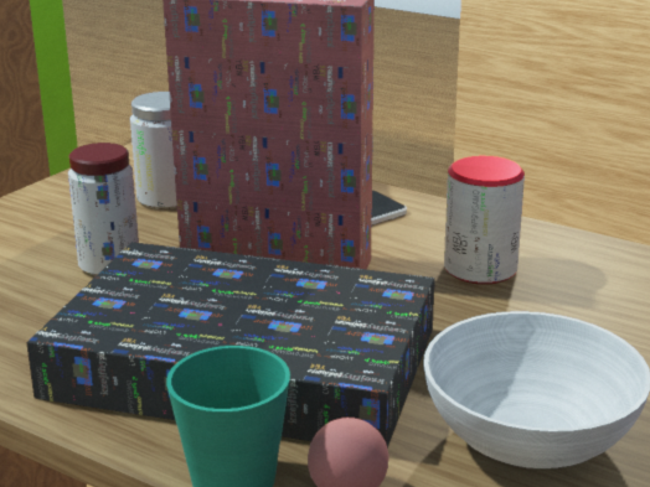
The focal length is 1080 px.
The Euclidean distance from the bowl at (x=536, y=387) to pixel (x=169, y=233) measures 47.0 cm.
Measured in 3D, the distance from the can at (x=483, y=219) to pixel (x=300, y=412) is 30.6 cm.
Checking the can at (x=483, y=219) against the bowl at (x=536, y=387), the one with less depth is the bowl.
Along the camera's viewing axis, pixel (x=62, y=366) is 85.9 cm out.
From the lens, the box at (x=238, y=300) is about 91.8 cm away.
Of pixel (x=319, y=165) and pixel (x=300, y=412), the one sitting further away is pixel (x=319, y=165).
